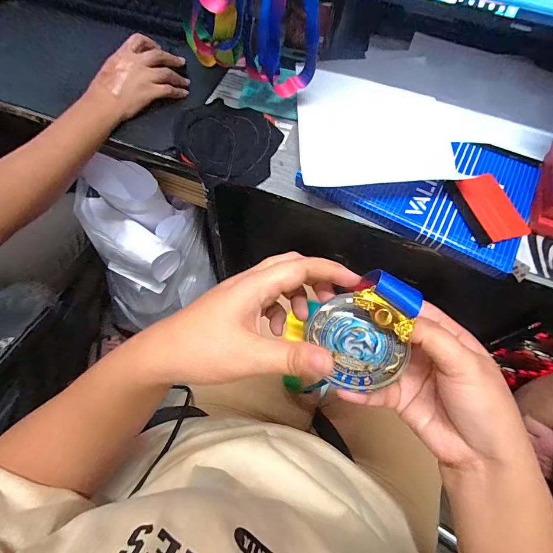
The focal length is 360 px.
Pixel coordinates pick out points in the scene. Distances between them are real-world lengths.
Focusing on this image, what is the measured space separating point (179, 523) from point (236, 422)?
0.685 feet

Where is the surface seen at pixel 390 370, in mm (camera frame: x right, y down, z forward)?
(78, 64, 242)

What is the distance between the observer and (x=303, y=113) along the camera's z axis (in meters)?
0.529

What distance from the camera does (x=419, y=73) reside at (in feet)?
1.911

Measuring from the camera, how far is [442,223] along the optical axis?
447 millimetres

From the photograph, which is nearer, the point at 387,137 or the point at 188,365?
the point at 188,365

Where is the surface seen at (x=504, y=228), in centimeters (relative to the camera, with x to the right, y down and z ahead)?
(28.0, -5.8, 43.8)

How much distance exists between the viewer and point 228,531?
227 mm

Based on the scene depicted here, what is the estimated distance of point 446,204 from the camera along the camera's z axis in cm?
45.6

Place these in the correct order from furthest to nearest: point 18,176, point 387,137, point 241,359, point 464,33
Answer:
point 464,33, point 387,137, point 18,176, point 241,359

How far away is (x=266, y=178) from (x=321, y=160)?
7.8cm

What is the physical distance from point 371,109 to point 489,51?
0.239m

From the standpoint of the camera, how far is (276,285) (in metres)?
0.233

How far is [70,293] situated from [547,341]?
91.2cm

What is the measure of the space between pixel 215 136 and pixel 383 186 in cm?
24.3

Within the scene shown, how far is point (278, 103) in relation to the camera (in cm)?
55.3

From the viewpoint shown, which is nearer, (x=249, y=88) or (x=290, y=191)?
(x=290, y=191)

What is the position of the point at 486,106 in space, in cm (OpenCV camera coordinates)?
(33.3, -26.9, 56.5)

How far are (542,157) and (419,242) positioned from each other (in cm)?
23.5

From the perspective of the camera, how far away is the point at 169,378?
22.6 cm

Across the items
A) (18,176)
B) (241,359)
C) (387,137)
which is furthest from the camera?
(387,137)

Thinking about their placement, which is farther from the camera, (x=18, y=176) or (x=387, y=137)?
(x=387, y=137)

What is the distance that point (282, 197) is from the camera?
0.489 meters
